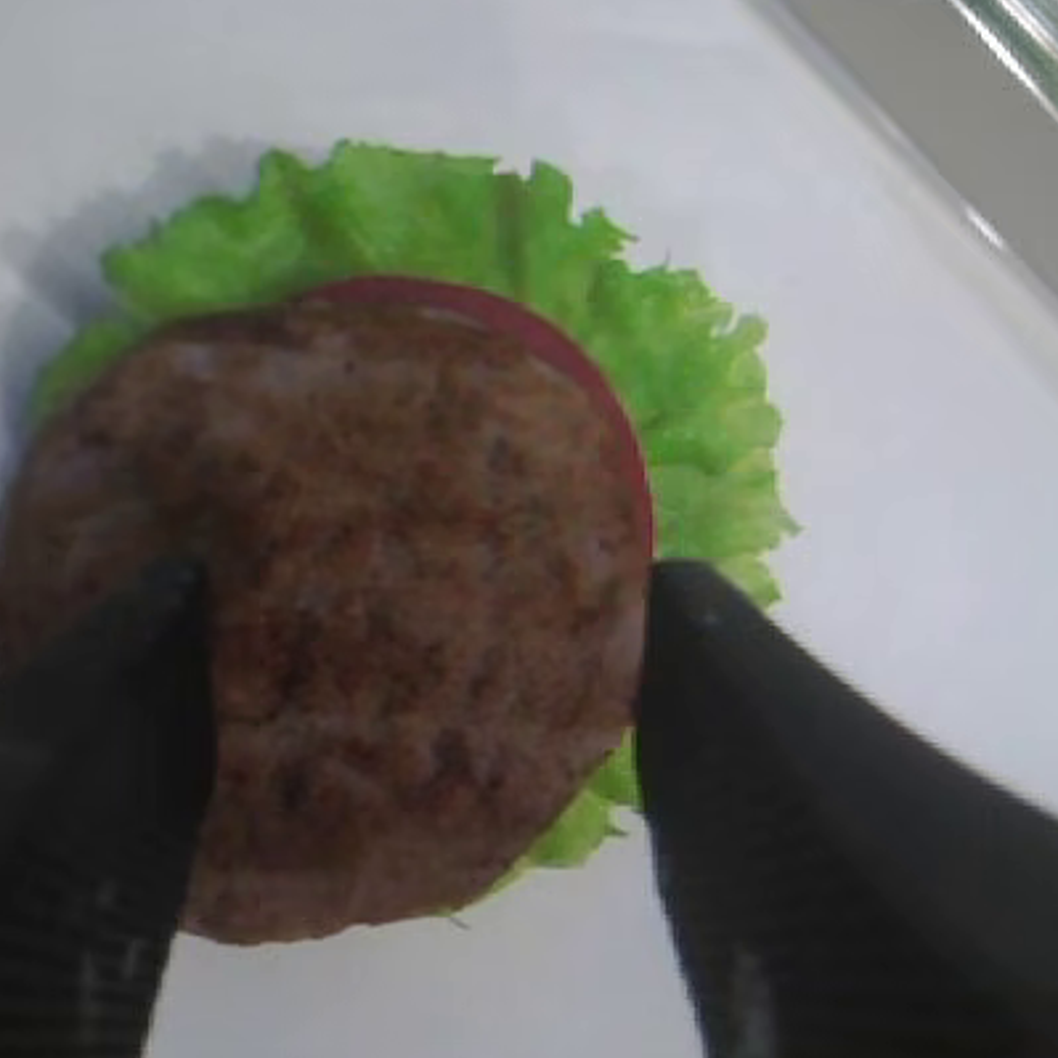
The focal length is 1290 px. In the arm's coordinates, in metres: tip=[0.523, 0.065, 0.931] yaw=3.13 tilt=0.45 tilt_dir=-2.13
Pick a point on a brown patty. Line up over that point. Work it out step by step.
Brown patty: at (396, 494)
Going straight down, the gripper lands at: (367, 602)
Offset right in the picture ~ 0.004 m
Offset up in the picture ~ 0.012 m
Picture right, in the arm's axes = (cos(yaw), sin(yaw)) = (cos(3.13), sin(3.13)) = (-1.000, 0.012)
Picture up, in the arm's axes = (-sin(yaw), cos(yaw)) = (-0.012, -1.000)
Move = offset right * picture right + offset up * picture up = 0.004 * (-1.000, 0.012) + 0.012 * (-0.012, -1.000) = (-0.004, -0.012) m
New position = tip + move = (0.523, 0.065) + (-0.004, -0.012) = (0.519, 0.053) m
Length of the move = sqrt((-0.004)**2 + (-0.012)**2) = 0.013 m
Lined up to begin with (within 0.02 m)? 0.013 < 0.02, so yes
